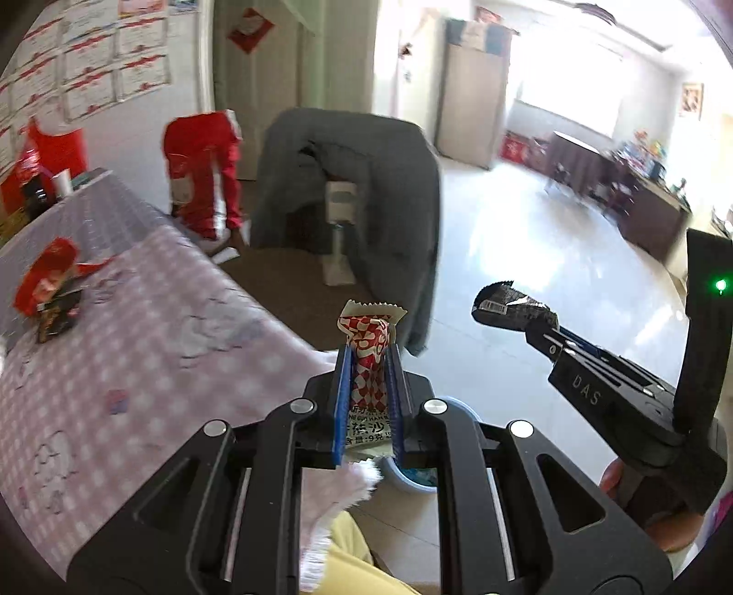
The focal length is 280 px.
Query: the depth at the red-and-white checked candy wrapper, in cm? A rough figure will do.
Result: 12 centimeters
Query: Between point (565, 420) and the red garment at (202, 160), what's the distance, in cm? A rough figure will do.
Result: 155 centimeters
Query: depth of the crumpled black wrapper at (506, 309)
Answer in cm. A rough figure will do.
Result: 19 centimeters
